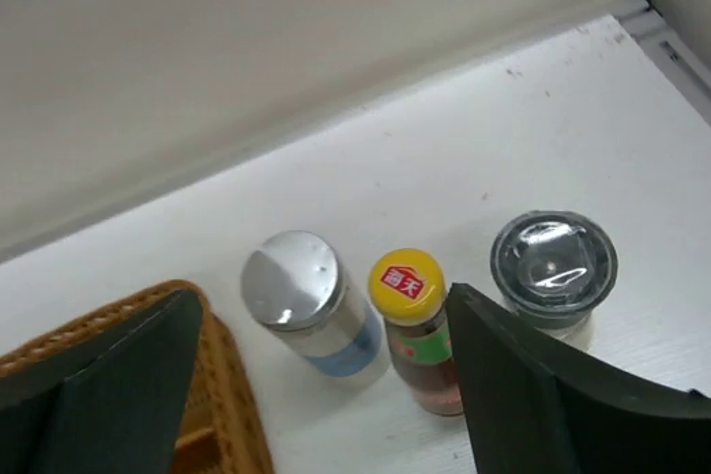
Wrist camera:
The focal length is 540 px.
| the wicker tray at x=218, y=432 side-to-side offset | left by 0.08m |
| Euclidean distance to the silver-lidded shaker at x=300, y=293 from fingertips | 0.14m |
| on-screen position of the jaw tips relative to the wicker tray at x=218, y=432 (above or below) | above |
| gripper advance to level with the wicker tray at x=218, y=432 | 0.04m |
